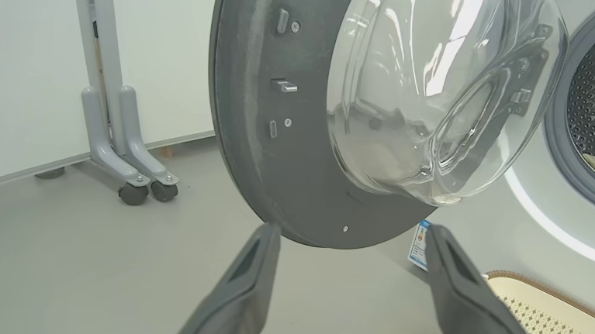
Q: please estimate depth for the spot at <319, 104>
Tell me briefly.
A: 319 millimetres from the camera.
Q: How much is the distance from the spot at <330, 92> to the door @ <274, 104>? Answer in a sentence.
A: The distance is about 52 millimetres.
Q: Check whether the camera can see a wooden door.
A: No
